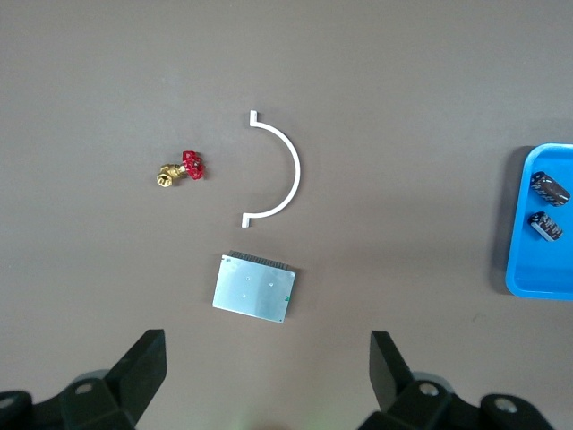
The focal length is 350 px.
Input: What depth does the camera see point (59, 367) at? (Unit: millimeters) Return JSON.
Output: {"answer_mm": 685}
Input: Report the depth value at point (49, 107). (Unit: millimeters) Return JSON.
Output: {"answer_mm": 601}
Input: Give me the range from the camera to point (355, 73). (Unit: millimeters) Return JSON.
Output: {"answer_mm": 573}
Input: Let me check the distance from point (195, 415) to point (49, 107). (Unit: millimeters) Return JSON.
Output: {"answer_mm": 640}
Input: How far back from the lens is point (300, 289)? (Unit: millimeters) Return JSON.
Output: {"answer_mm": 639}
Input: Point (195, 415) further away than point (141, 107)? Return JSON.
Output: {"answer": true}
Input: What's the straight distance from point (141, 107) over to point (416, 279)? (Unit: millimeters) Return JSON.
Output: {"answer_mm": 573}
